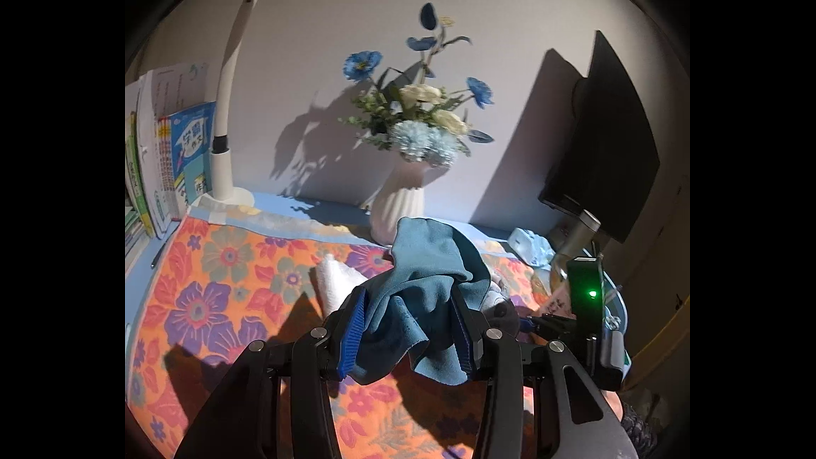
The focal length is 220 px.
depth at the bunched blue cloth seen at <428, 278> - 11.3cm.
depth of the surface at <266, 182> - 38.9cm.
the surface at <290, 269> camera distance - 26.8cm.
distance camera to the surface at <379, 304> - 10.6cm.
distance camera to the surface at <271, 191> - 40.6cm.
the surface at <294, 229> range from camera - 33.5cm.
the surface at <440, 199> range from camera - 50.6cm.
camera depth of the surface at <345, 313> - 8.6cm.
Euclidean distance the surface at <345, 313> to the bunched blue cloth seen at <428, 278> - 4.8cm.
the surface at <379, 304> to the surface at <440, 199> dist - 42.9cm.
